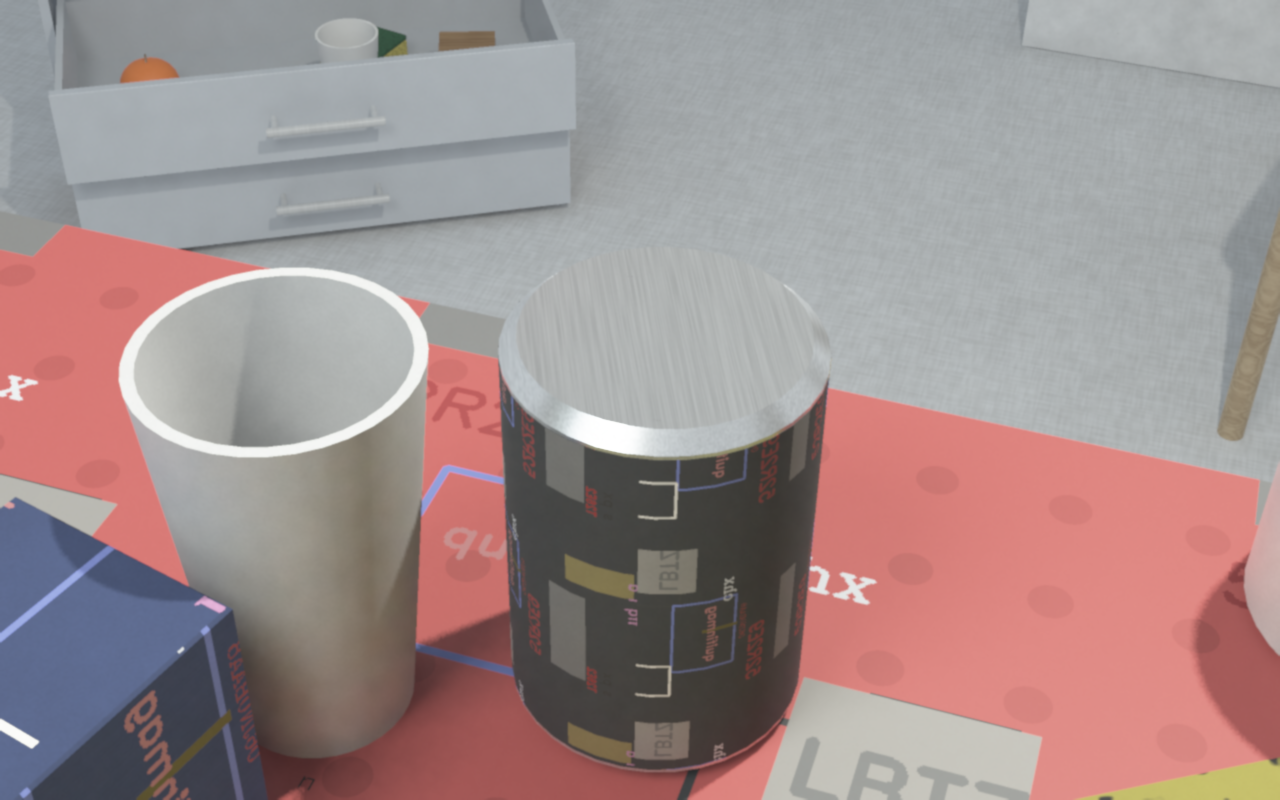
- How far away from the viewer does the can near [660, 502] sit in cm?
= 38.7
- How much is the distance from the cup near [300, 507] to the can near [660, 502] in cm?
= 7.6
- Is pixel [908, 363] in excess of 110 centimeters from the lens? (Y/N)
= Y
- Under 21 centimeters from the camera, pixel [221, 440]? (Y/N)
= N
- pixel [1075, 343] vs pixel [628, 273], which is further away
= pixel [1075, 343]
